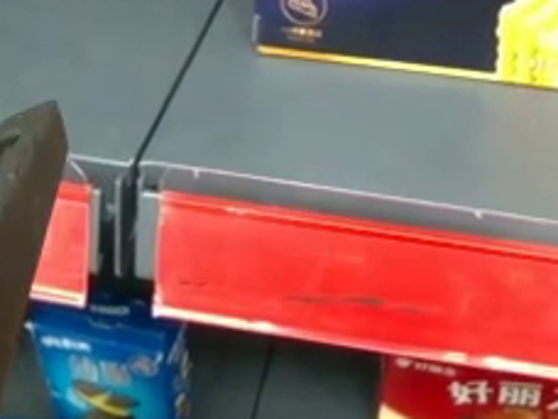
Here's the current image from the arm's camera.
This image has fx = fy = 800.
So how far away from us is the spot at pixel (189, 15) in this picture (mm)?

344 mm

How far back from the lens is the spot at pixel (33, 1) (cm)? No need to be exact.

35 cm

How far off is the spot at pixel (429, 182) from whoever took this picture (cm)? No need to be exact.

27 cm

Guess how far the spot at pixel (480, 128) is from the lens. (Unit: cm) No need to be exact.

29 cm

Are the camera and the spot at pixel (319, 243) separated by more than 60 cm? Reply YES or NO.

NO

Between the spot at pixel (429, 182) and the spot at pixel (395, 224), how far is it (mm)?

19 mm

